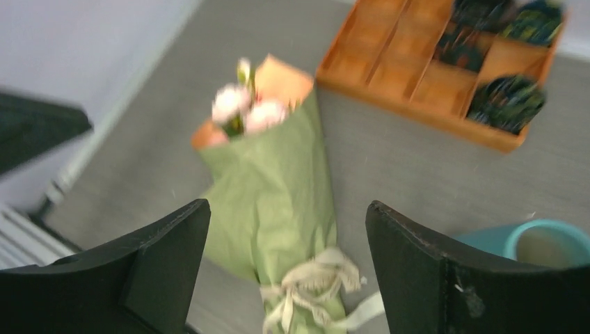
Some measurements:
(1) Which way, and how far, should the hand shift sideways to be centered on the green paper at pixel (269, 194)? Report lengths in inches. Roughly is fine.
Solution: Approximately 1 inch to the left.
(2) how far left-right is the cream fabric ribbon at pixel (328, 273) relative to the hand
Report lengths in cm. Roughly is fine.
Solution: Approximately 6 centimeters to the right.
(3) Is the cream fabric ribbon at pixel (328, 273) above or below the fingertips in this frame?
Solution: In the frame, the cream fabric ribbon at pixel (328, 273) is below the fingertips.
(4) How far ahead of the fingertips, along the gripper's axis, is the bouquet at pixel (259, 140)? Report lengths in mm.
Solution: Something like 207 millimeters.
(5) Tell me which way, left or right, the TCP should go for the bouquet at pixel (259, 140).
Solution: Left, I think.
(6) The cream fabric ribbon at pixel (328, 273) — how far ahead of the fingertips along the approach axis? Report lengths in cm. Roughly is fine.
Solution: Still 8 centimeters.
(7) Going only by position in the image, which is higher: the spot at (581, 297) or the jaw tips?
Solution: The jaw tips are higher in the image.
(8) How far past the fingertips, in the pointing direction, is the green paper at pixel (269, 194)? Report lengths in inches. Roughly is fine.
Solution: 6 inches ahead.
